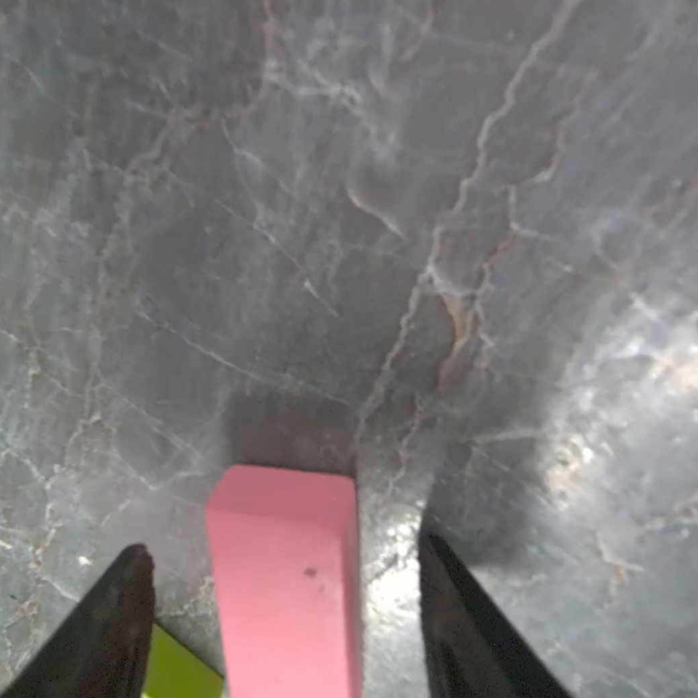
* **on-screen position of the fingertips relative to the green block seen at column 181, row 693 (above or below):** above
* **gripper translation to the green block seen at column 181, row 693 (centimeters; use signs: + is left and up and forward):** 2.7, -4.6, 0.3
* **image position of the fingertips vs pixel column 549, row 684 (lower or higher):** higher
